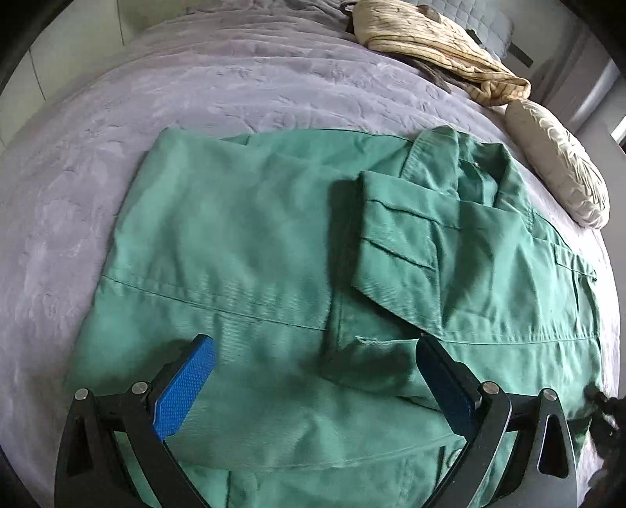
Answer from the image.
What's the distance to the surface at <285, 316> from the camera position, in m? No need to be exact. That's 0.12 meters.
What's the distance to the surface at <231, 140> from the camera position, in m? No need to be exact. That's 0.16 meters.
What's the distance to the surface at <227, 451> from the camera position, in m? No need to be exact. That's 0.09 meters.
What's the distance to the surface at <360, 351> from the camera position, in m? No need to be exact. That's 0.11 meters.
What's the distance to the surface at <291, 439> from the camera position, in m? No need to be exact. That's 0.09 meters.
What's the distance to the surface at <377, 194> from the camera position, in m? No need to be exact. That's 0.15 meters.
